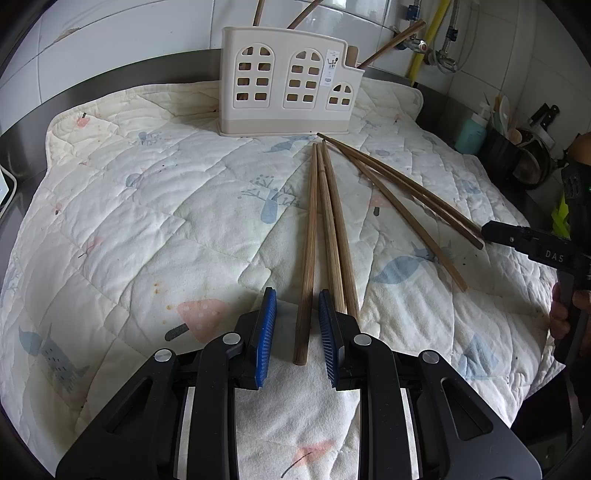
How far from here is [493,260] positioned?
17.7 cm

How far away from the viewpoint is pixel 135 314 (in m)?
0.100

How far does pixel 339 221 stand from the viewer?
0.562 ft

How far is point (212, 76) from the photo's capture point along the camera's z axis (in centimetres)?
26.8

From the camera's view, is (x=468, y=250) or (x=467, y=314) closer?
(x=467, y=314)

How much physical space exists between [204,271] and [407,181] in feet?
0.739

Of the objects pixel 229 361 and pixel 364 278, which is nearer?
pixel 229 361

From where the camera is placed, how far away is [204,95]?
268mm

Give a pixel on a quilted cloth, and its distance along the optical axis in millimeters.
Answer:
[148, 222], 146 millimeters

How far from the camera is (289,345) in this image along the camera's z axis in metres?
0.108

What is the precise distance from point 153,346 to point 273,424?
2.82 inches

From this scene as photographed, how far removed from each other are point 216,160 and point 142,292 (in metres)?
0.153

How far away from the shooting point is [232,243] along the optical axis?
14.7 cm

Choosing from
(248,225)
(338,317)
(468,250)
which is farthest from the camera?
(468,250)

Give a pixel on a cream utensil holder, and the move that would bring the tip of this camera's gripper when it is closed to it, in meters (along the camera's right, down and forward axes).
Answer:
[288,83], offset (-0.011, -0.220, 0.096)

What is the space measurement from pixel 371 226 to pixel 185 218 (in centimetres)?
14.5

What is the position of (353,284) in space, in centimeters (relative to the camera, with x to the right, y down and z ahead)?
(3.4, 2.8, 13.4)

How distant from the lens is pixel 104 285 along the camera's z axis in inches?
4.16

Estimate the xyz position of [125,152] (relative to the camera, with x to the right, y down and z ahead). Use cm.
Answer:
(-21.8, -10.9, 21.1)
